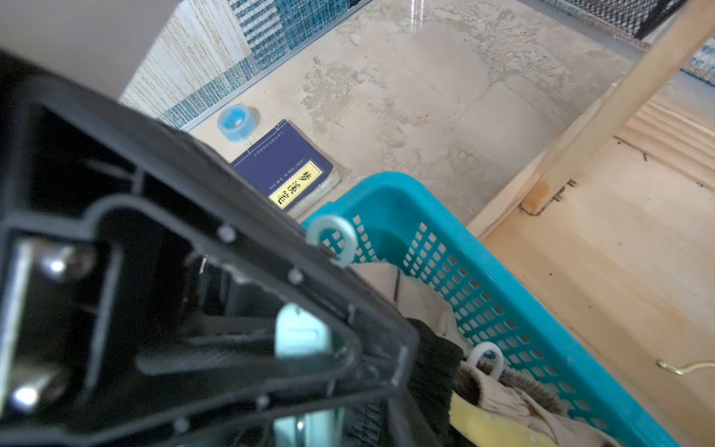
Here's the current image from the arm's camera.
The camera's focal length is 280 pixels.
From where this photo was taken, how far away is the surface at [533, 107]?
36.5 cm.
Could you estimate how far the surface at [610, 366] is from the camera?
25.1 cm.
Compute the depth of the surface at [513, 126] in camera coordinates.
35.8 cm.
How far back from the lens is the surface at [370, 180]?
23.0 cm.
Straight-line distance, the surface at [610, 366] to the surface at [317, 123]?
39.3 cm.
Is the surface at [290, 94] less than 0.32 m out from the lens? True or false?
False.
